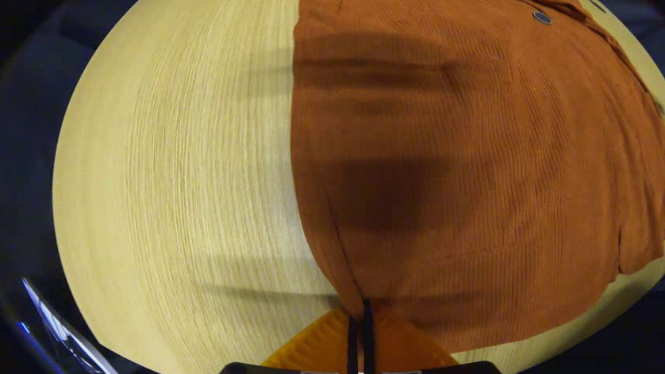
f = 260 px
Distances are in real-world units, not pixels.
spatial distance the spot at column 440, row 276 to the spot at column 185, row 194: 17.4 cm
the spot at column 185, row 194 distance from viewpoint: 15.7 cm
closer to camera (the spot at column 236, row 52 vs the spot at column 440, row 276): the spot at column 440, row 276
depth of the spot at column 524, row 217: 11.7 cm
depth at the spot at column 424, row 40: 12.6 cm
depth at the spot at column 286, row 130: 14.4 cm
